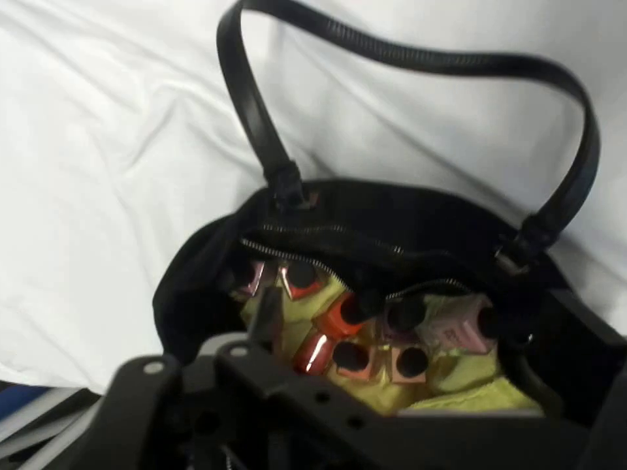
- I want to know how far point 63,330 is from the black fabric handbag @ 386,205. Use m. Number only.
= 0.40
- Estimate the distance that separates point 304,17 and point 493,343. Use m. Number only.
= 0.24
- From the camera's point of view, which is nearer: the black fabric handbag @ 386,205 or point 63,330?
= black fabric handbag @ 386,205
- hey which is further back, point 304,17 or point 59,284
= point 59,284
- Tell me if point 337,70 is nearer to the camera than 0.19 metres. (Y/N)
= N
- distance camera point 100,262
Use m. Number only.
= 0.46
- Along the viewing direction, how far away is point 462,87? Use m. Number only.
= 0.31
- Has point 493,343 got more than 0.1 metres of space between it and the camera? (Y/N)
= Y
